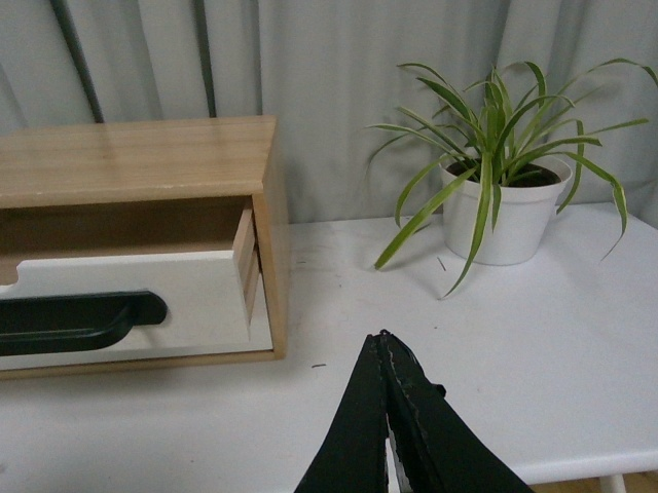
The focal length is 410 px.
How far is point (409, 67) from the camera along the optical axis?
0.607 meters

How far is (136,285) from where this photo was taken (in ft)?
0.901

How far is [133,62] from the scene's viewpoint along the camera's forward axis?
0.563 meters

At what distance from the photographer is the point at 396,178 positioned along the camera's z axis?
70.6cm

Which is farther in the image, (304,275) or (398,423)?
(304,275)

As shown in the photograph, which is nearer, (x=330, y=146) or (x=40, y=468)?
(x=40, y=468)

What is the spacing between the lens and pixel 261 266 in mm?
396

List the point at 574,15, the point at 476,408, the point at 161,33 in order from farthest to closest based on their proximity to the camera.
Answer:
the point at 574,15 → the point at 161,33 → the point at 476,408

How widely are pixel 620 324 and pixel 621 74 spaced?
0.401 metres

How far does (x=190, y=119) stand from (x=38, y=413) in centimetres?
39.8

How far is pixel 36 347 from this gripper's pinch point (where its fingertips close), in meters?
0.252

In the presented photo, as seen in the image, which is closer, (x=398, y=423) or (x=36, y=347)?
(x=398, y=423)

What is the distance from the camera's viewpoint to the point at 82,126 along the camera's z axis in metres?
0.561

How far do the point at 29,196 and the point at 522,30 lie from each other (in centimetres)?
64.7

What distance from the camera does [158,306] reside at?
0.281 m

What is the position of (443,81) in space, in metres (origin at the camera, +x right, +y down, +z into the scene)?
(0.172, -0.256, 0.612)

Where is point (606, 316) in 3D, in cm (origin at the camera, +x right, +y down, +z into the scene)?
(34.6, 8.2, 50.8)

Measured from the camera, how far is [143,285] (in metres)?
0.275

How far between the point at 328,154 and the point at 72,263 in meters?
0.466

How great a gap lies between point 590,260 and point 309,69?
1.661ft

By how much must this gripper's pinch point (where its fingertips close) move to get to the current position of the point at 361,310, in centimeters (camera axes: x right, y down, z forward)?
(3.4, 5.5, 43.2)

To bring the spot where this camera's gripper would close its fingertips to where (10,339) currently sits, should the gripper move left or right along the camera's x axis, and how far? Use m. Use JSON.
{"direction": "left", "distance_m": 0.208}

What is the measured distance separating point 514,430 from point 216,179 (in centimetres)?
35.6

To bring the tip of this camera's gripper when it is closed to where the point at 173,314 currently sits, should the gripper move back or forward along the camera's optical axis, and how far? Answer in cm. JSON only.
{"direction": "forward", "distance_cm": 18.9}

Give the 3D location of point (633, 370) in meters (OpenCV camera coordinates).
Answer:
(0.325, 0.127, 0.433)

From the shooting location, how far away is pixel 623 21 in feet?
1.934

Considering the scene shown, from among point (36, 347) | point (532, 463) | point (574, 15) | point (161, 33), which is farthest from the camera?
point (574, 15)
